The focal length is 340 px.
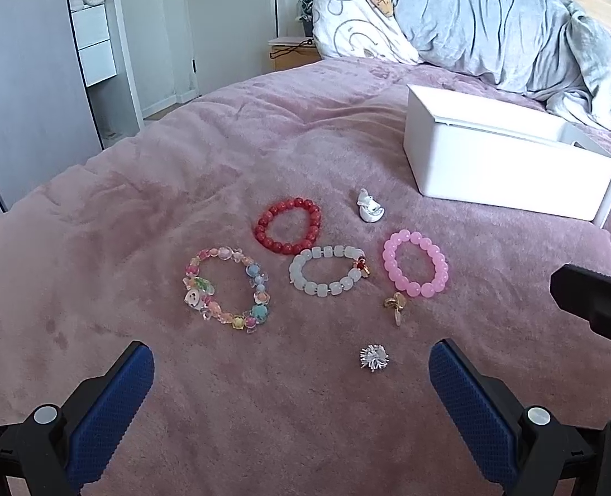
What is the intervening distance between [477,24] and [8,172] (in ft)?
5.986

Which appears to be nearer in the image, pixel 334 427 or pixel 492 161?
pixel 334 427

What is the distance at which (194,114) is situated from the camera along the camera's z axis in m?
0.486

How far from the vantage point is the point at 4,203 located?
103.9 centimetres

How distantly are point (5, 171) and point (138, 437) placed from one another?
1.489 m

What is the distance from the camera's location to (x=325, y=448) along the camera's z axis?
0.179 meters

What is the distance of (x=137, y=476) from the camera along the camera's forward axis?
0.495ft

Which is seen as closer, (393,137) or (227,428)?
(227,428)

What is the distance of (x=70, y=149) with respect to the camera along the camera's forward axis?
1.275 metres

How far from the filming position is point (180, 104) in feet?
7.579

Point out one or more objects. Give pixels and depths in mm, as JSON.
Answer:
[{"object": "gold charm", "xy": [397, 305], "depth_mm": 265}, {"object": "silver spiky brooch", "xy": [376, 358], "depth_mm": 228}]

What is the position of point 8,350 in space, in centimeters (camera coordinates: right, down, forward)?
(-24.1, 8.5, 19.2)

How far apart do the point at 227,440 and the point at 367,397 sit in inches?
3.65

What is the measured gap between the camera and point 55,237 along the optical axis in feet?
0.939

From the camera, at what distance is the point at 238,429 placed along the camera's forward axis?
18.3cm

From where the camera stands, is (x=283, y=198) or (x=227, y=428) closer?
(x=227, y=428)

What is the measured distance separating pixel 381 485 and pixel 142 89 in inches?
101.53

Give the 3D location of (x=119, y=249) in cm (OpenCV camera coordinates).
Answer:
(-17.5, 0.2, 28.9)
